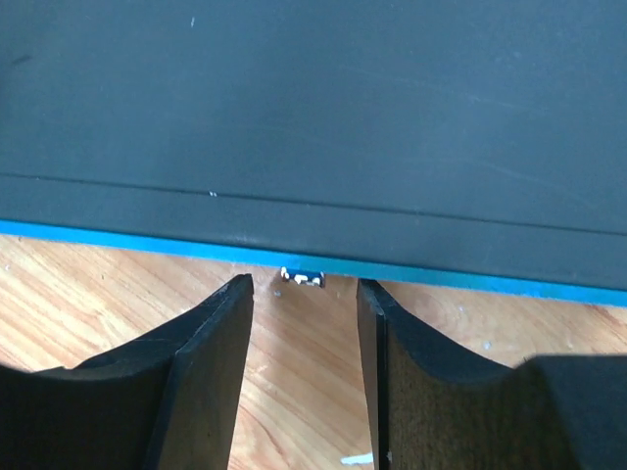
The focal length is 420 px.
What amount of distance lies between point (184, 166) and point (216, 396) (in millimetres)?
73

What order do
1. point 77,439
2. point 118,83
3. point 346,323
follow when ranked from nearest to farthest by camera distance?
point 77,439 → point 118,83 → point 346,323

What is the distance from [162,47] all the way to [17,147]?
6.0 cm

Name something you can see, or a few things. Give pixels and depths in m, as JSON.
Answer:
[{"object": "plug", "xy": [302, 277], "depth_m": 0.138}]

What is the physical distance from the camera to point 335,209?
0.421 ft

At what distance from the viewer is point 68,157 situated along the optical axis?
0.141 m

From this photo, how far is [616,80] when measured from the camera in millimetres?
120

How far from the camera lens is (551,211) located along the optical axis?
12.0 centimetres

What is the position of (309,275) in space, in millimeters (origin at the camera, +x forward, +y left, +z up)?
(136, 1, -13)

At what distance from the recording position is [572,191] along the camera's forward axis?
12.0 centimetres

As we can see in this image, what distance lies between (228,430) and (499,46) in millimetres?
133

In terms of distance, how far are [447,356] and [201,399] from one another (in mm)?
49

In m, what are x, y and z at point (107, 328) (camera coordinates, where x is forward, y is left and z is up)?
(0.179, 0.087, -0.040)

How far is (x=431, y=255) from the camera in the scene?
12.4cm

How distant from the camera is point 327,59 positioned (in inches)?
5.19

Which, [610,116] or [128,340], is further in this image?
[128,340]

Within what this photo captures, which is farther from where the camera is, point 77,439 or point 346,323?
point 346,323

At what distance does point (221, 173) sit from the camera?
5.26 inches
